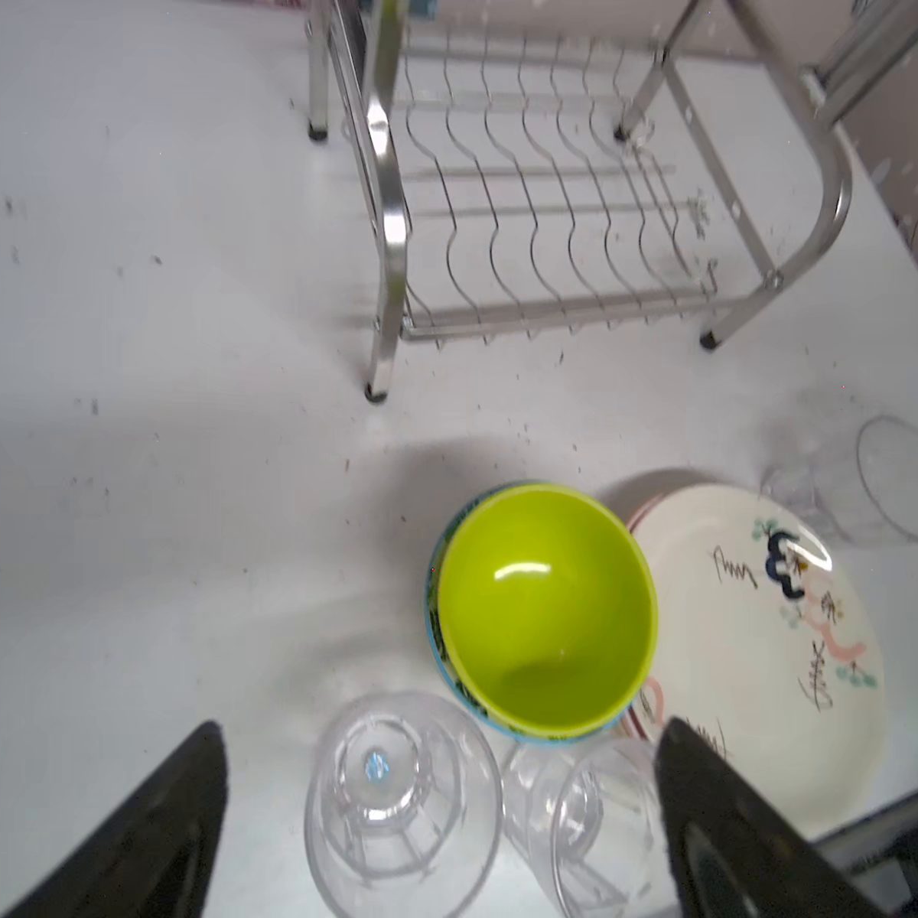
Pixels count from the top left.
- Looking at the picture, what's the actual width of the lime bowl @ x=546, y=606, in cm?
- 11.6 centimeters
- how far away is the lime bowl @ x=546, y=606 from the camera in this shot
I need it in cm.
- Its depth is about 29.2 centimeters.
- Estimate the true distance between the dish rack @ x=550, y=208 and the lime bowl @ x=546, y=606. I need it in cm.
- It comes to 34.5 centimeters.
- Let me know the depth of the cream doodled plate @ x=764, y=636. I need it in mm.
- Close to 355 millimeters.
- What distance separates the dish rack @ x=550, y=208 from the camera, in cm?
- It's about 47.6 centimeters away.
